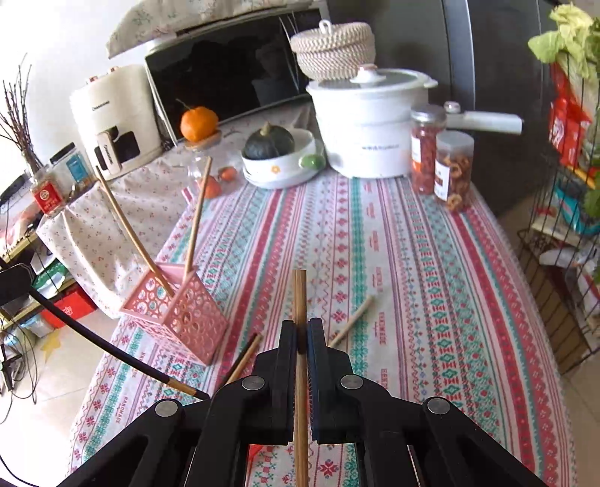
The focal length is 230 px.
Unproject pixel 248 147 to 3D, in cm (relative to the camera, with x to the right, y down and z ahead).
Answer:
(-10.5, -20.8, 51.8)

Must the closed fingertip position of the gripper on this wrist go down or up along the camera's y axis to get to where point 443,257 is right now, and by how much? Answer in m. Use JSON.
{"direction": "up", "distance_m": 0.029}

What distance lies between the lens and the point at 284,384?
7.6 cm

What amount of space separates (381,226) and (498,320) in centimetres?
22.2

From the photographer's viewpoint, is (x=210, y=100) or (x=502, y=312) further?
(x=210, y=100)

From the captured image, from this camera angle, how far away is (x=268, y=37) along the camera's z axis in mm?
528

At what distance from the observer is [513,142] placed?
1.914 feet

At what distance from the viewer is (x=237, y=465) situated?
4.8cm

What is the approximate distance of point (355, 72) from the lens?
45.2 cm

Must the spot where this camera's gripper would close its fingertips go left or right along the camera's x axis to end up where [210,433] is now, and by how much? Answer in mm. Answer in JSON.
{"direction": "left", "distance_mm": 24}

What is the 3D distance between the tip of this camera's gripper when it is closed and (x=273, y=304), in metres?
0.223

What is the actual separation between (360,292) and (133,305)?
0.268 metres

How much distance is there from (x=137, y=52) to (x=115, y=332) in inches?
34.62

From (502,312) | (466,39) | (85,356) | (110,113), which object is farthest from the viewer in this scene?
(85,356)

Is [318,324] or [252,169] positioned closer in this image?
[318,324]

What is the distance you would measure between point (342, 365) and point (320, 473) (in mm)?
183

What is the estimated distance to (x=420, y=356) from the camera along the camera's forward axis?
0.252m

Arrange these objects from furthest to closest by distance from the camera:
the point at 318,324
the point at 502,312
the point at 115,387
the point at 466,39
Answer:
the point at 466,39 → the point at 115,387 → the point at 502,312 → the point at 318,324

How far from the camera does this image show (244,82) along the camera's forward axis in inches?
23.15

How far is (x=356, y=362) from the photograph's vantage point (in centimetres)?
26.6

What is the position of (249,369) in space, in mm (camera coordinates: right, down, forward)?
(-57, 130, 284)

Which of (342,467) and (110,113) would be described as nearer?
(342,467)

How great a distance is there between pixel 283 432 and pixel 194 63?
701 millimetres

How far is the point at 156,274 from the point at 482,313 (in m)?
0.378

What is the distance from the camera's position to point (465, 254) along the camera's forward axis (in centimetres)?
33.0

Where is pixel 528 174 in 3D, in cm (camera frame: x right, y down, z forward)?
(79.9, -27.2, 70.8)

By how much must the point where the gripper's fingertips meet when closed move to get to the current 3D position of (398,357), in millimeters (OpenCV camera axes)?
(98, 71, 130)
